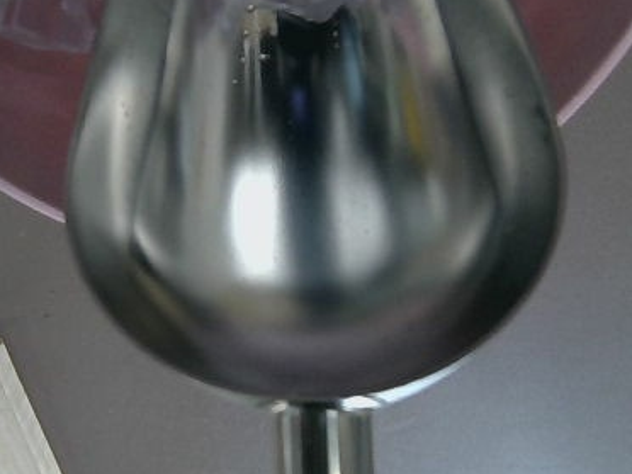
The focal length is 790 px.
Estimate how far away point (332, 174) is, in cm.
12.6
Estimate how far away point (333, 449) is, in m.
0.109
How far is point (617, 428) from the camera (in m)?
0.395
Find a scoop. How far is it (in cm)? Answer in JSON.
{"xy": [313, 209], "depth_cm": 12.4}
